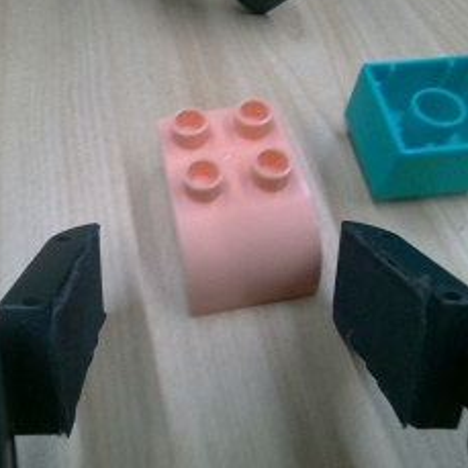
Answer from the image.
> Sweeping your eyes across the image from left to right, which do you reach first, the teal brick @ (436,125) or the pink brick @ (240,209)?
the pink brick
> If this image loads line by line from the top down, which of the pink brick @ (240,209) or the teal brick @ (436,125) appears on screen first?
the teal brick
> Would pushing the teal brick @ (436,125) away from the pink brick @ (240,209) send it rightward in this image?
yes
